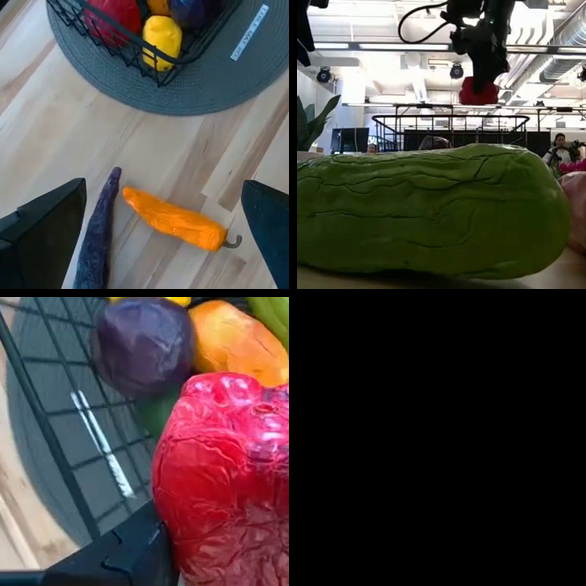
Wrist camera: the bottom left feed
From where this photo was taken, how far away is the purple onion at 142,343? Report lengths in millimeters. It's roughly 209 millimeters from the lens.
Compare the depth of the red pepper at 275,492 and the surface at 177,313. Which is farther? My answer is the surface at 177,313.
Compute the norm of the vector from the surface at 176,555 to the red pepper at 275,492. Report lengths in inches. I'd say 1.2 inches.
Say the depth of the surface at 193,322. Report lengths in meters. Looks like 0.226 meters.
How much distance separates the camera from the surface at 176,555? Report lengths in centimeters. 8.6 centimeters from the camera.
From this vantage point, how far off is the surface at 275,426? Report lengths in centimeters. 7.5 centimeters.
